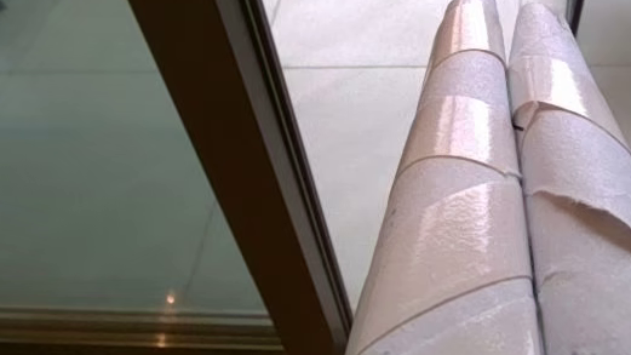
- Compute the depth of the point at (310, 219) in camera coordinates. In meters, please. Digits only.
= 1.010
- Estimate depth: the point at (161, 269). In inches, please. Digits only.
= 44.7
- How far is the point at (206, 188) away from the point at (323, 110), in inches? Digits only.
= 31.0
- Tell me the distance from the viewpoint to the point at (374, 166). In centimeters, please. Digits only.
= 158.0
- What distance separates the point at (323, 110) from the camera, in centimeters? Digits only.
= 169.7
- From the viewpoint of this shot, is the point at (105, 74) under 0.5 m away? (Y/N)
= N
